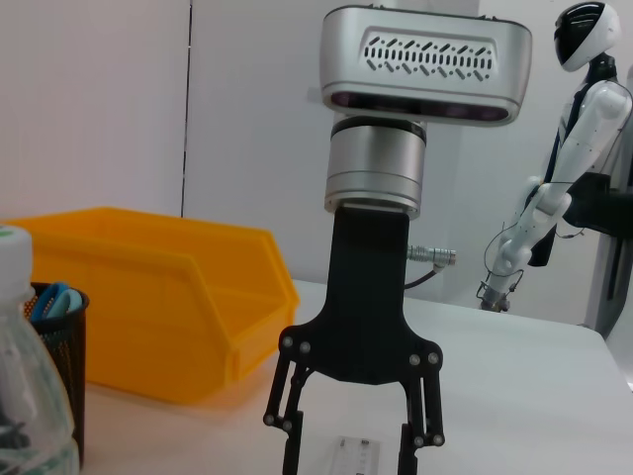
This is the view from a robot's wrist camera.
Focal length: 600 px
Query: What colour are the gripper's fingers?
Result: The gripper's fingers are black.
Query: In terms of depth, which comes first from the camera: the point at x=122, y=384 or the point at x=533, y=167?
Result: the point at x=122, y=384
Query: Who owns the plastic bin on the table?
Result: Can't tell from the photo.
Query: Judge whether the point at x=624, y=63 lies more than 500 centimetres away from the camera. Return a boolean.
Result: false
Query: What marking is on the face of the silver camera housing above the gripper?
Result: Rows of short slanted slots.
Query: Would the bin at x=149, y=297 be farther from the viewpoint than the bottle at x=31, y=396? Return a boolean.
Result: true
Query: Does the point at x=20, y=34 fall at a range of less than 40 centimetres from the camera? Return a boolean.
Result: false
